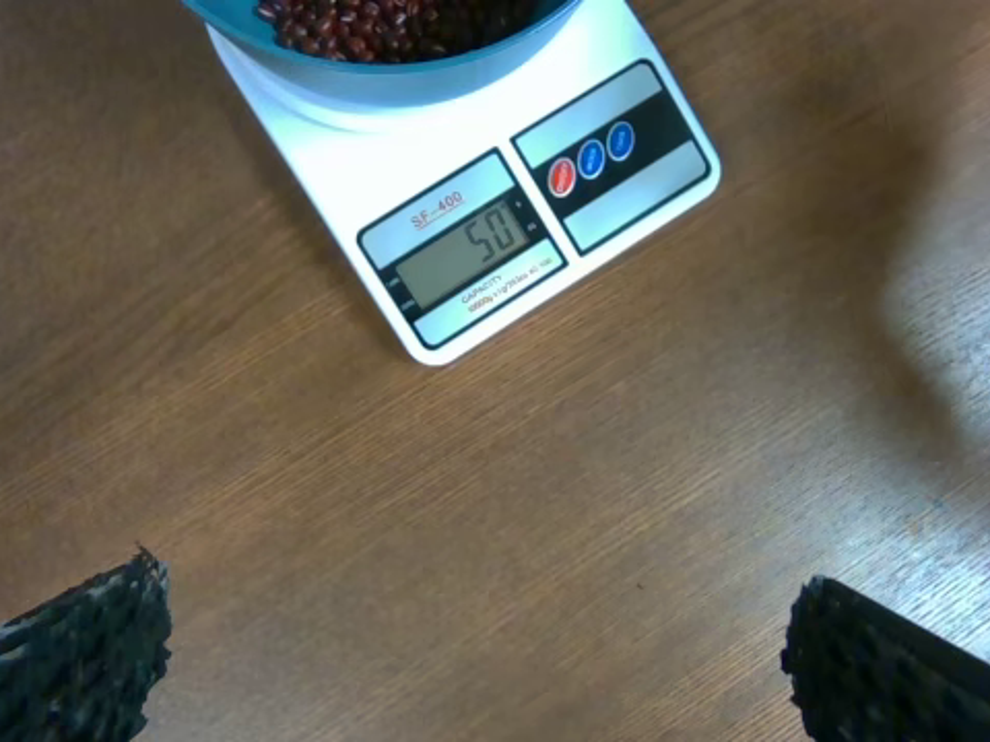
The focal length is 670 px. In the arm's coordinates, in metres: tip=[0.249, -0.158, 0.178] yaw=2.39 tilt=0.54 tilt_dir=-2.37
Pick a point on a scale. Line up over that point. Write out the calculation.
Scale: pixel (485, 192)
Going straight down, the gripper lands at: (471, 490)
Offset right in the image ≈ 0.003 m
Offset up in the image ≈ 0.119 m
Image right, in the arm's axes = (cos(yaw), sin(yaw)) = (cos(2.39), sin(2.39)) = (-0.731, 0.683)
Image up, in the arm's axes = (-sin(yaw), cos(yaw)) = (-0.683, -0.731)
Move = offset right × image right + offset up × image up = 0.003 × (-0.731, 0.683) + 0.119 × (-0.683, -0.731) = (-0.083, -0.085) m
Target = tip + move = (0.249, -0.158) + (-0.083, -0.085) = (0.166, -0.243) m
Distance to move = √((-0.083)² + (-0.085)²) = 0.119 m
Lined up to begin with (within 0.02 m)? 0.119 ≥ 0.02, so no
